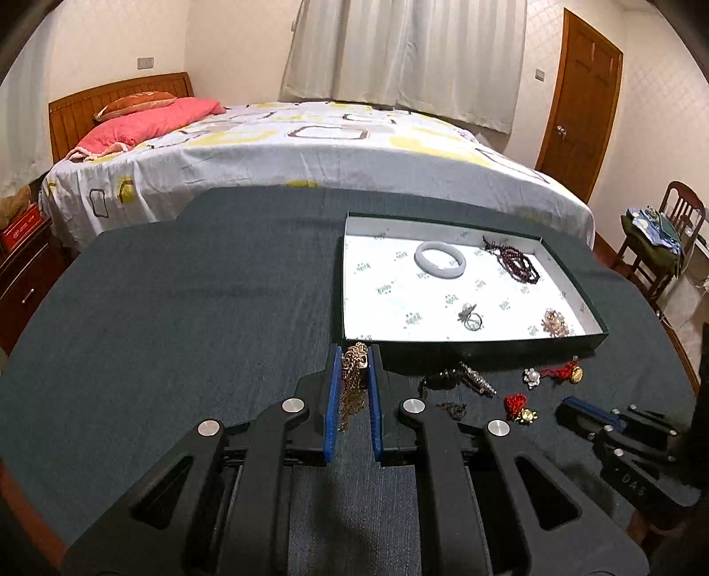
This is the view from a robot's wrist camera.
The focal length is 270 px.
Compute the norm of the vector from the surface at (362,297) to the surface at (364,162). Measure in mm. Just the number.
387
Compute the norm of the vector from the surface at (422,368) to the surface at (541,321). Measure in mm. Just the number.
180
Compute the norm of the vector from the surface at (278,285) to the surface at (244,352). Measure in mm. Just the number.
92
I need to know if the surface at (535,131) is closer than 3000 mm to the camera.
yes
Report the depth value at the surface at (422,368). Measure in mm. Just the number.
225
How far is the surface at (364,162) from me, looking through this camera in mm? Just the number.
550
